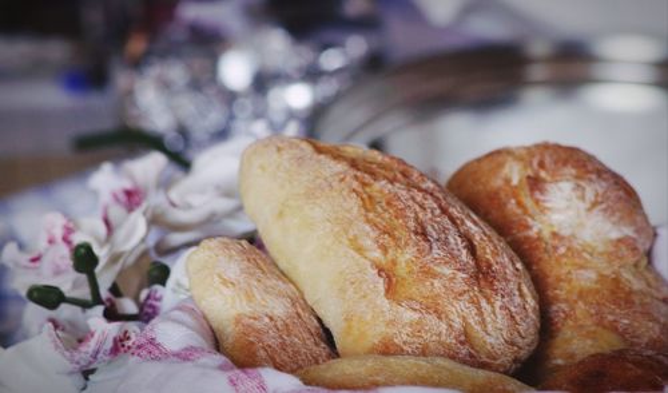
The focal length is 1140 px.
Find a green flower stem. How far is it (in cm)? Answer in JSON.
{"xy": [128, 141], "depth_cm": 59.6}
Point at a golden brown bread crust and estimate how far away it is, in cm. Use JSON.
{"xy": [388, 254], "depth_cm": 46.4}
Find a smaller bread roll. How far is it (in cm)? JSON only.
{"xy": [254, 308], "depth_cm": 46.2}
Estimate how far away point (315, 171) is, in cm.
49.1
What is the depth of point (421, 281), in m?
0.461
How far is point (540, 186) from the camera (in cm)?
52.8
